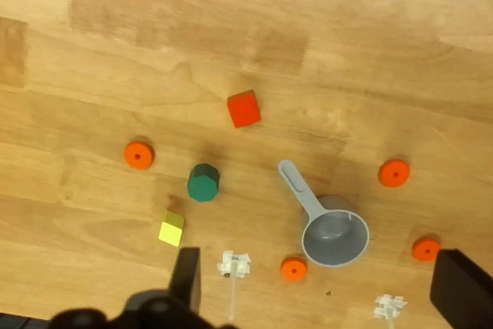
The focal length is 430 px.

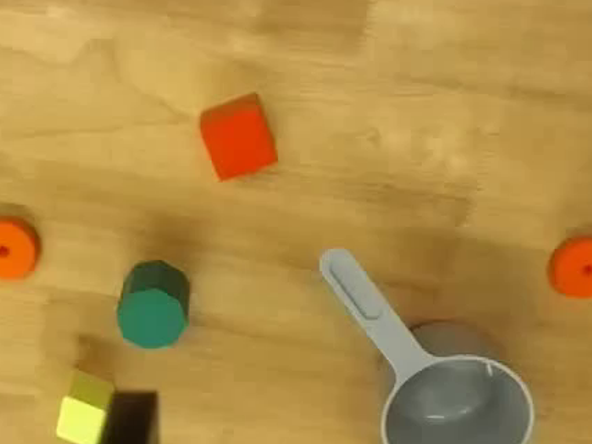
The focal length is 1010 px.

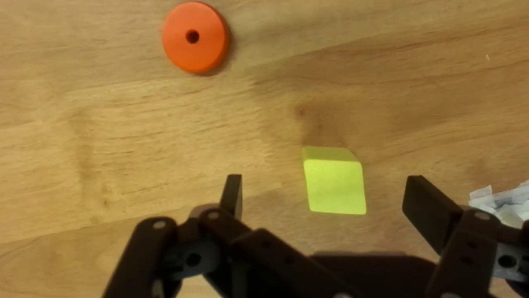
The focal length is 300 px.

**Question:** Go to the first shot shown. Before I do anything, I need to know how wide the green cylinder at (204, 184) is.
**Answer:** 38 mm, roughly.

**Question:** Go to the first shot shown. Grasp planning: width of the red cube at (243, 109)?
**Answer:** Something like 35 mm.

